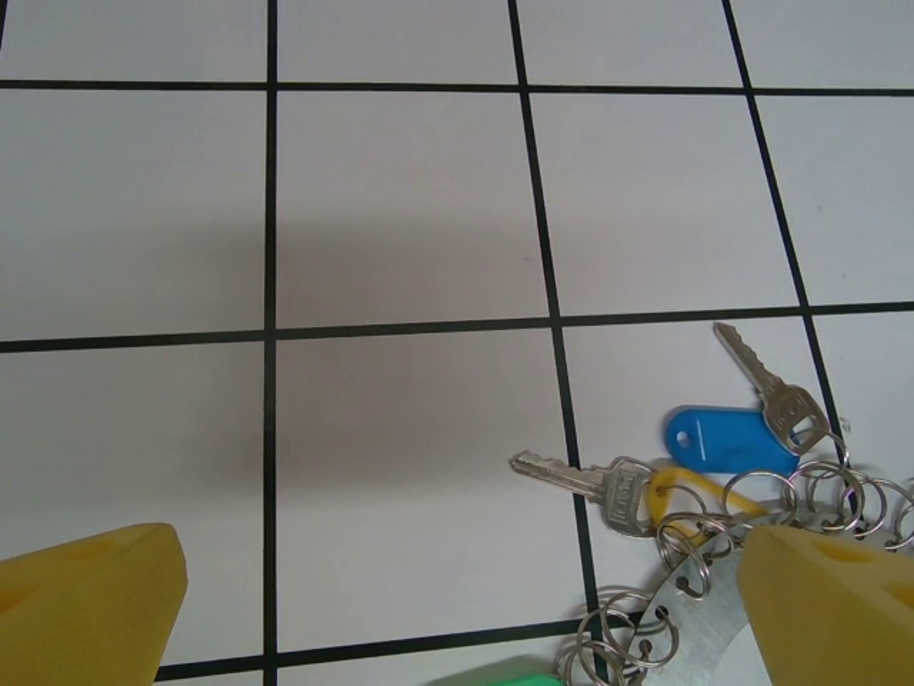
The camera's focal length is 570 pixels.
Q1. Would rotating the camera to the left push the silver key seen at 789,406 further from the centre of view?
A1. yes

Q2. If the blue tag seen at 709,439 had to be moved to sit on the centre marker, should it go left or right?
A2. left

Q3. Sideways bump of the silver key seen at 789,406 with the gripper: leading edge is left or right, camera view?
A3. right

